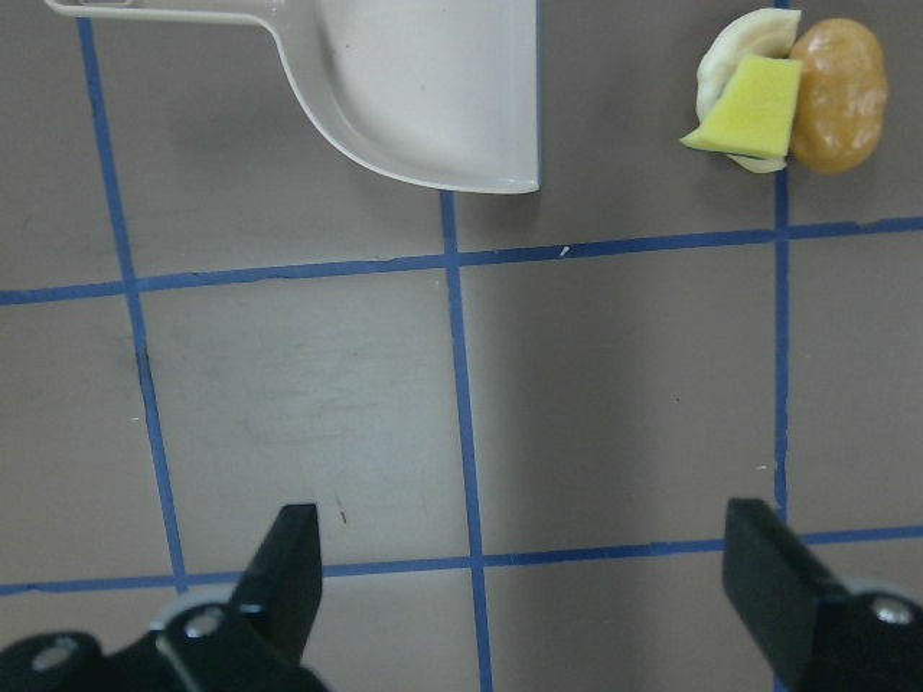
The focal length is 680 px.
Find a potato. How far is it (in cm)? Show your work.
Location: (844, 82)
Endpoints: (799, 95), (887, 95)
Size in the image = 887 - 799 = 88 px
Actual size ≈ 5.3 cm
Distance = focal length * actual size / size in the image = 680 * 5.3 / 88 = 41.0 cm
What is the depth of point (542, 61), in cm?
46.6
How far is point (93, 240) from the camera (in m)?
0.489
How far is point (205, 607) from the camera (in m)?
0.099
